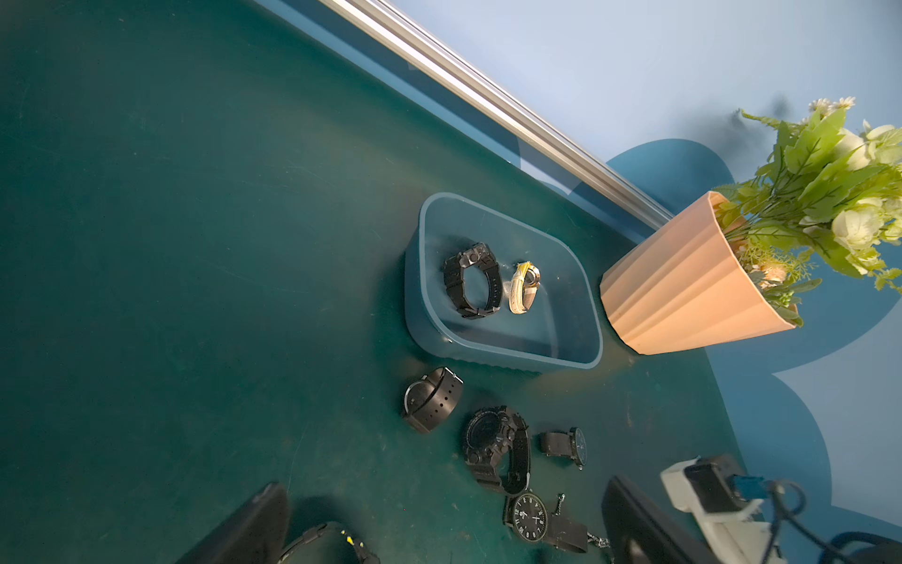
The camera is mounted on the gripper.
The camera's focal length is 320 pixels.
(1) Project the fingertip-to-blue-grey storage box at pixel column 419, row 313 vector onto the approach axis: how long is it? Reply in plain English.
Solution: Close to 175 mm.
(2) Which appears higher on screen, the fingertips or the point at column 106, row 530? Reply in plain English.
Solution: In the picture, the fingertips appear higher than the point at column 106, row 530.
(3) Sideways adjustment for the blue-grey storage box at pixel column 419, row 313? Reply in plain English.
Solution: Looks like 24 mm left.
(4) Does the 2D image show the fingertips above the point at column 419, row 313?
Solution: No.
